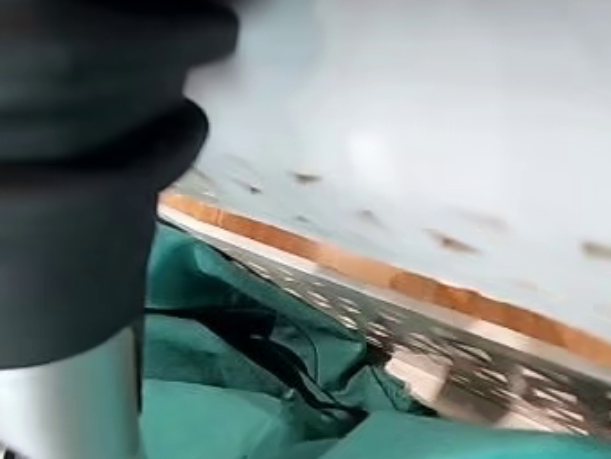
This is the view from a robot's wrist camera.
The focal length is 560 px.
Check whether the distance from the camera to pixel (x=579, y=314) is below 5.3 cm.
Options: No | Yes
No
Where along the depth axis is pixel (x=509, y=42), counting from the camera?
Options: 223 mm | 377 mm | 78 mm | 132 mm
78 mm
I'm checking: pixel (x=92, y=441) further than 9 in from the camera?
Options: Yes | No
No
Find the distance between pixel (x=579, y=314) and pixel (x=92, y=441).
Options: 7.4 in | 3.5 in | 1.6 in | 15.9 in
3.5 in
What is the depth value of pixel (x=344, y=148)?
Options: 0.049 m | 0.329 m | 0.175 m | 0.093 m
0.093 m
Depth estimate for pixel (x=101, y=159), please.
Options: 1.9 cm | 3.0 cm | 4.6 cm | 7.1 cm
7.1 cm
